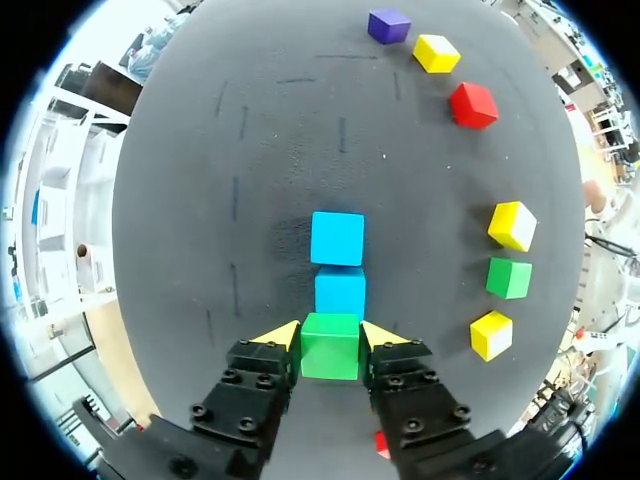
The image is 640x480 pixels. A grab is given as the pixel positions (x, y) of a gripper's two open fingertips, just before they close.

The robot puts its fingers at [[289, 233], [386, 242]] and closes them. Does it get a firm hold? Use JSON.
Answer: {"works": true}

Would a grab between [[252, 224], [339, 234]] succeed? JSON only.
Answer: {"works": false, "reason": "finger_hits_object"}

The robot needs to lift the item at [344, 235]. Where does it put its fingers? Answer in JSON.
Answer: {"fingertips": [[301, 235], [376, 238]]}

